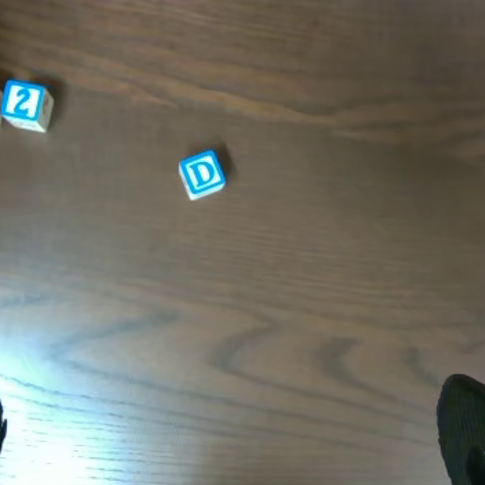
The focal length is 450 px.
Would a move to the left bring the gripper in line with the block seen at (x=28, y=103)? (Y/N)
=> Y
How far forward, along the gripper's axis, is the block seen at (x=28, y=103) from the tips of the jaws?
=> It's 11.6 inches.
